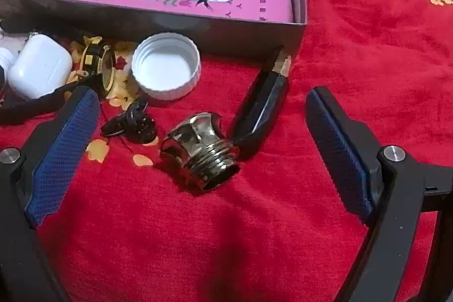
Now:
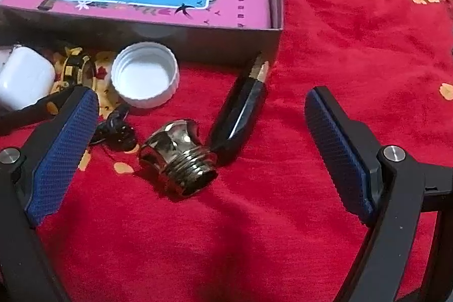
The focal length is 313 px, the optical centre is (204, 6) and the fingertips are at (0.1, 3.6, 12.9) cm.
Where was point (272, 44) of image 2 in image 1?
[295, 38]
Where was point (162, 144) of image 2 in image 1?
[186, 137]
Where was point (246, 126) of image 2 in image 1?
[269, 121]
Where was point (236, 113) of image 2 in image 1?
[259, 107]
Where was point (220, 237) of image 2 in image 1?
[237, 232]
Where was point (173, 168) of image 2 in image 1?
[196, 162]
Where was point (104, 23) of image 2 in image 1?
[124, 13]
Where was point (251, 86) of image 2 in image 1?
[274, 80]
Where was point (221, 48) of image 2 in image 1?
[243, 41]
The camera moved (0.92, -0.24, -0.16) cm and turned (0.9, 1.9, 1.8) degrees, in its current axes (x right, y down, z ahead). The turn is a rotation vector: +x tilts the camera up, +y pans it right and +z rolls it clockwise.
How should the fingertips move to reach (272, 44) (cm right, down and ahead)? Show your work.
Same point in image 1: (295, 38)
Lens distortion: too large to triangulate
Estimated depth: about 22.8 cm
Right of the camera = (x - centre x) * depth / focal length = (272 - 204) * 22.8 / 313 = 5.0 cm
Down from the camera = (y - centre y) * depth / focal length = (44 - 6) * 22.8 / 313 = 2.8 cm
From the fingertips = (right, down, depth) - fingertips = (5.0, 2.8, 22.8) - (0.1, 3.6, 12.9) = (4.9, -0.8, 9.9) cm
Between the fingers? no
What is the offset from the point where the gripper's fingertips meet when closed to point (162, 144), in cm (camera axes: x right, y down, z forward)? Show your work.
Same point in image 1: (186, 137)
Lens distortion: too large to triangulate
Estimated depth: about 15.9 cm
Right of the camera: about -2.3 cm
Down from the camera: about 7.6 cm
From the fingertips = (right, down, depth) - fingertips = (-2.3, 7.6, 15.9) - (0.1, 3.6, 12.9) = (-2.4, 4.0, 3.0) cm
Between the fingers? no
